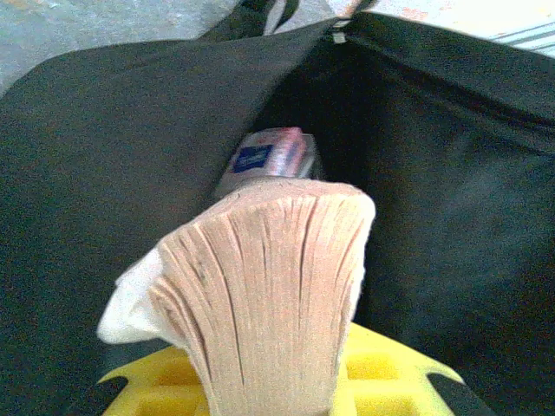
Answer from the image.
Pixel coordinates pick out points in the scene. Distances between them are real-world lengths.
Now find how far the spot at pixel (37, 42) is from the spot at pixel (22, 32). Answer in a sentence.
Taking depth into account, the spot at pixel (22, 32) and the spot at pixel (37, 42) are 0.7 cm apart.
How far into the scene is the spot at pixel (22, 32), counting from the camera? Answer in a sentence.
From the viewpoint of this photo, the spot at pixel (22, 32) is 18.8 cm away.
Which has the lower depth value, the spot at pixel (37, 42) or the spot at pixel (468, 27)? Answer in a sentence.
Comparing the spot at pixel (37, 42) and the spot at pixel (468, 27), the smaller distance from the camera belongs to the spot at pixel (37, 42).
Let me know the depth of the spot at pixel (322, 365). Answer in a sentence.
The spot at pixel (322, 365) lies at roughly 5.3 cm from the camera.
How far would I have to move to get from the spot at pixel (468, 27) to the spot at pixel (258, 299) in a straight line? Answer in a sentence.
The spot at pixel (468, 27) and the spot at pixel (258, 299) sit about 69.8 cm from each other.
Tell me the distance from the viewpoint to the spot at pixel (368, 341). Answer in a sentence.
Relative to the camera, the spot at pixel (368, 341) sits at a depth of 7.5 cm.
